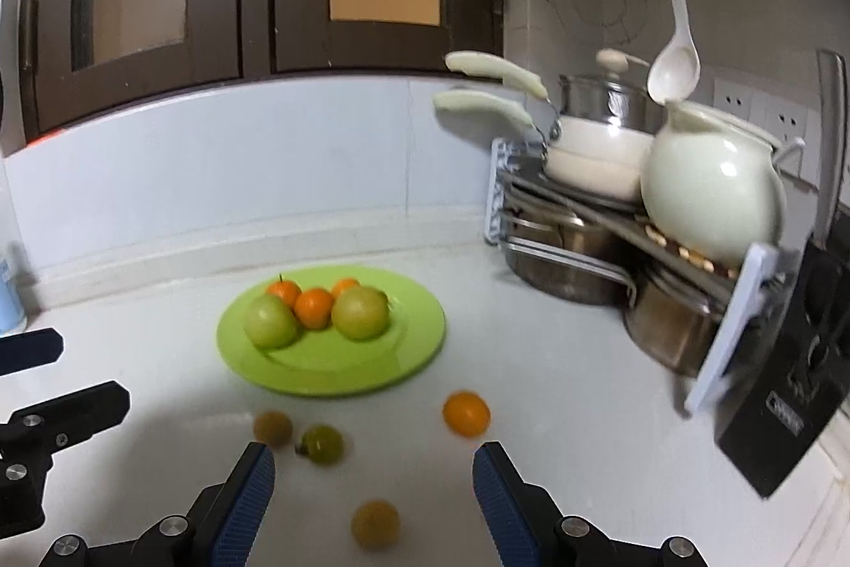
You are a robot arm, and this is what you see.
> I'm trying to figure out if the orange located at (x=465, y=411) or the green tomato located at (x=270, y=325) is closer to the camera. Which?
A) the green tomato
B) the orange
B
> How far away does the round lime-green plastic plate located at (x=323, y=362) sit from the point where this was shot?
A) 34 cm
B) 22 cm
A
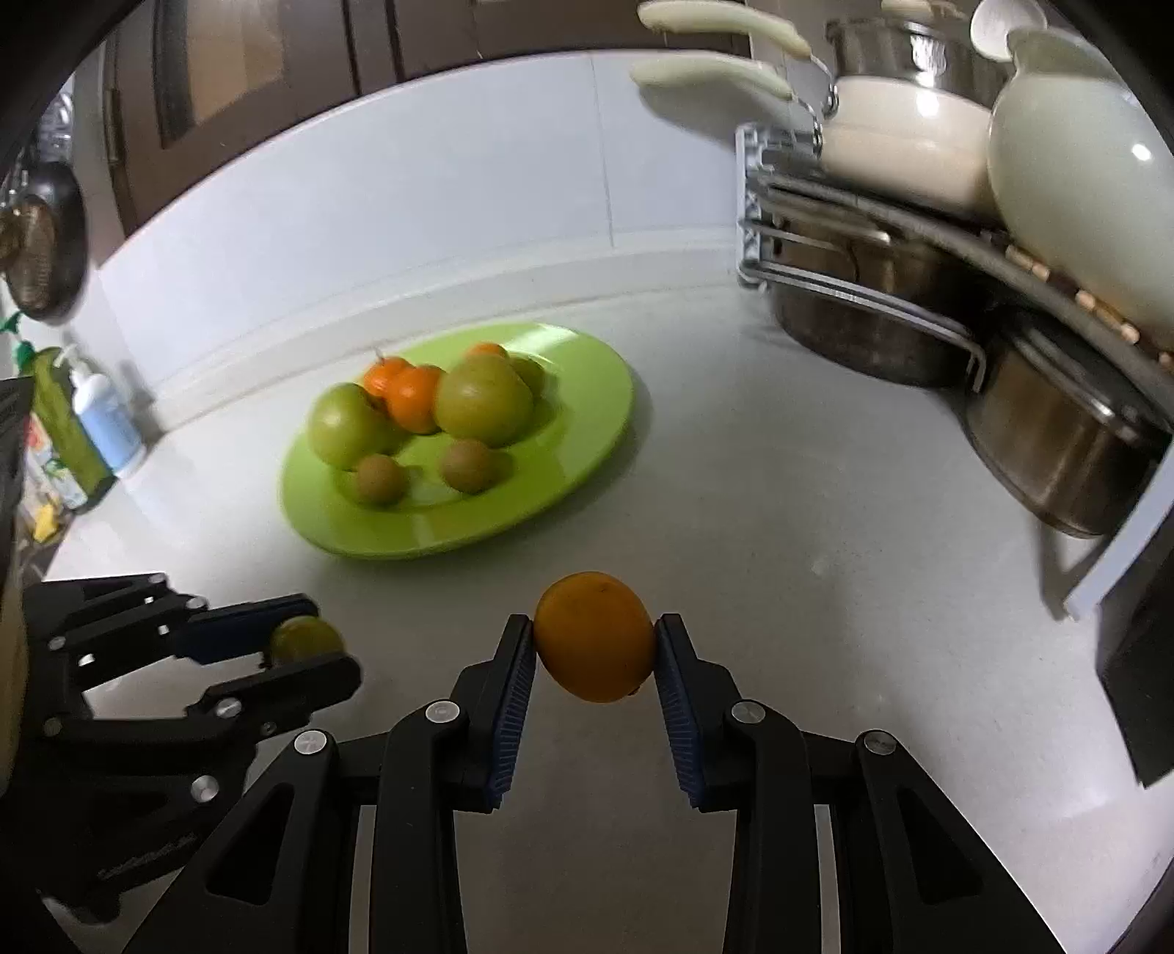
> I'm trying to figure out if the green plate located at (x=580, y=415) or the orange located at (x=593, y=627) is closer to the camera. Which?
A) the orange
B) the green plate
A
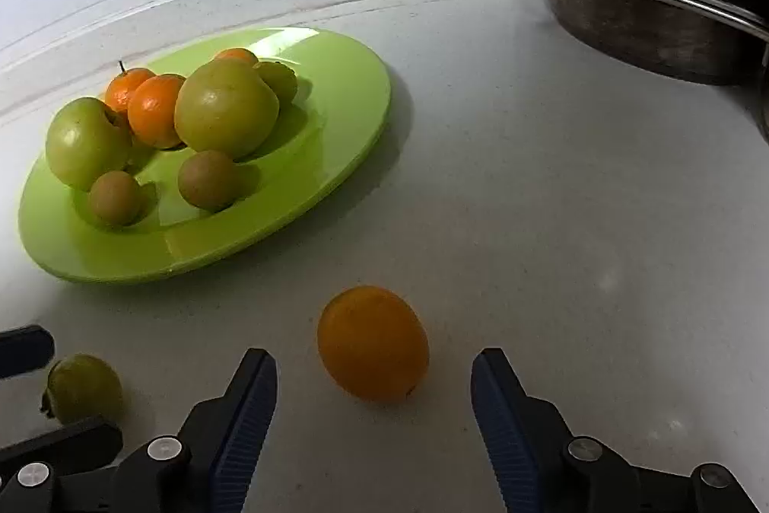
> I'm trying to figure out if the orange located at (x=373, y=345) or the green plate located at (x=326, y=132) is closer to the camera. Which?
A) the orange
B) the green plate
A
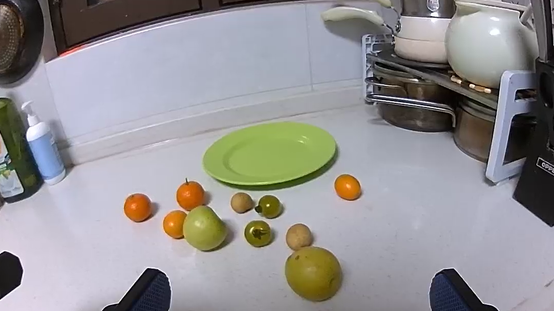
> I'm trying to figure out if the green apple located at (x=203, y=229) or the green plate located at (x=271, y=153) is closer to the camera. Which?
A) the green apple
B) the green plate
A
